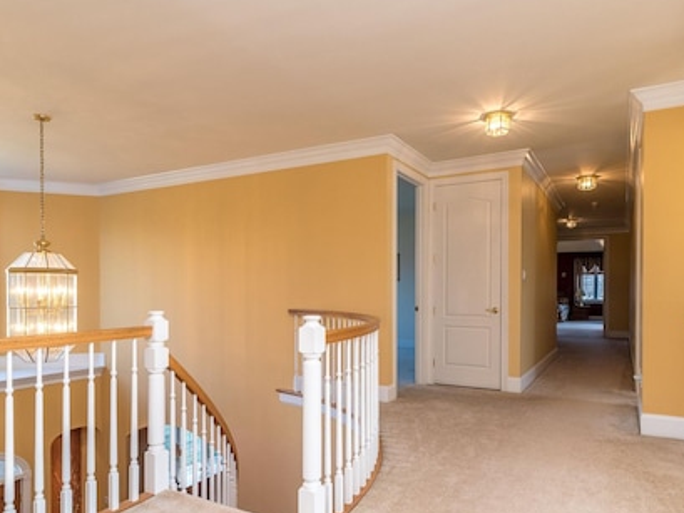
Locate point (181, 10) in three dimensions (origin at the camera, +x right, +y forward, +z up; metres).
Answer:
(-0.82, 2.60, 1.26)

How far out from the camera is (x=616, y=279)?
392 inches

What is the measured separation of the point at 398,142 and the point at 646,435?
127 inches

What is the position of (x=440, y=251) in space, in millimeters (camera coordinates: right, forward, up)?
(1123, 5237, 45)

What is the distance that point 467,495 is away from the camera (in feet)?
7.90

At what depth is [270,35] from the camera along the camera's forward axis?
9.24ft

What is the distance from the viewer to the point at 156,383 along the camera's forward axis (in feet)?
9.05

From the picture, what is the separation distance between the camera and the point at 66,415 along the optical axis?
228cm

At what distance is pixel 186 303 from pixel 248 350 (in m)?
1.18

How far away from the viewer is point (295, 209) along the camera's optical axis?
5.12m

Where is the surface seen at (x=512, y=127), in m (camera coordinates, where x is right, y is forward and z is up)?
(1.52, 4.15, 1.13)

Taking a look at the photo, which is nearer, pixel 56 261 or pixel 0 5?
pixel 0 5

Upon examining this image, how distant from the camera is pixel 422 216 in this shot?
531 cm

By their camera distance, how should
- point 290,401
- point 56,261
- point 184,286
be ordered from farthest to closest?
point 184,286 → point 290,401 → point 56,261

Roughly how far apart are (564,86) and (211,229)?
13.4 ft

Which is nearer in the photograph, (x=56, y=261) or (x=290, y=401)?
(x=56, y=261)

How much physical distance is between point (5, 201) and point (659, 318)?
7.48 m

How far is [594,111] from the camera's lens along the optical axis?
371 cm

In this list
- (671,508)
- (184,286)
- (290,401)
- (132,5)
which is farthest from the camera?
(184,286)

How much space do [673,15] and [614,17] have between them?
12.0 inches

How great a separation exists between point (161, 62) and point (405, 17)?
1.61 m

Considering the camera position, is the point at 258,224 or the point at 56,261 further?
the point at 258,224

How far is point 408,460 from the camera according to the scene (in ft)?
9.63
